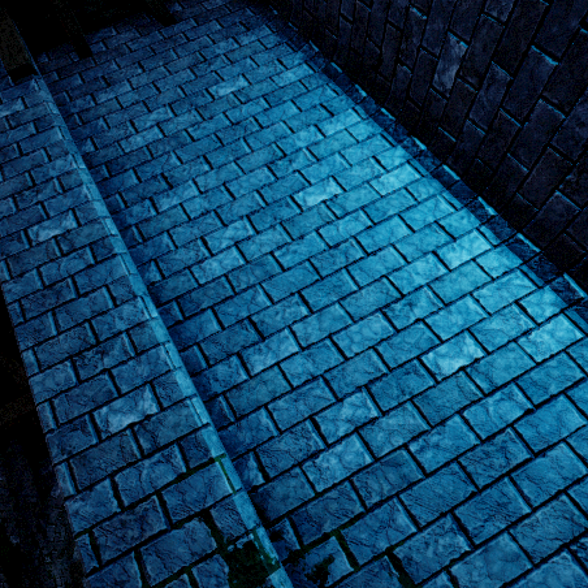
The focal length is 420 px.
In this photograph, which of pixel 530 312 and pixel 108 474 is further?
pixel 530 312

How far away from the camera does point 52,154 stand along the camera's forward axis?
3148mm

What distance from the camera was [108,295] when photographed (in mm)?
2507

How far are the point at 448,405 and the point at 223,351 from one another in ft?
4.55

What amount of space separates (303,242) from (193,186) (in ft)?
3.44

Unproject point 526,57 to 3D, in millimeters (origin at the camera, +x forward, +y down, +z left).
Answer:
(2584, -1293, -1266)

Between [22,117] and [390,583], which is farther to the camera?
[22,117]

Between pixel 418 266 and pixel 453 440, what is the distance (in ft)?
3.85

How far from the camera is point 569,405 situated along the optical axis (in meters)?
2.51

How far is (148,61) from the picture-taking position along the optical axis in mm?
4218

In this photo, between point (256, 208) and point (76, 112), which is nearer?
point (256, 208)

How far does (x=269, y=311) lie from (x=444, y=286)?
1.17 metres

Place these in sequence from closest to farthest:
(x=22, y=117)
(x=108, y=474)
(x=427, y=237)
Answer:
(x=108, y=474)
(x=427, y=237)
(x=22, y=117)

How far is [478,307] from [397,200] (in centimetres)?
100

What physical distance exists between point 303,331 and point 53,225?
74.1 inches

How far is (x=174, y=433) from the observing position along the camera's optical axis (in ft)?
6.83

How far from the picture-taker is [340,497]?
2.21m

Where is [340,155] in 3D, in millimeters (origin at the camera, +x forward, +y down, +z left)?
(3533, -1102, -350)

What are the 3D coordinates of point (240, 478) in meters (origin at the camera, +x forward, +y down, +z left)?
(2.25, 1.04, 0.31)

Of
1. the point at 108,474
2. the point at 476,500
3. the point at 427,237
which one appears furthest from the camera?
the point at 427,237

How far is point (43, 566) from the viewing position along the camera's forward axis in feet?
28.6

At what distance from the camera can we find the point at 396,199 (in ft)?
10.8

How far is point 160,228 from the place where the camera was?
3.15 m
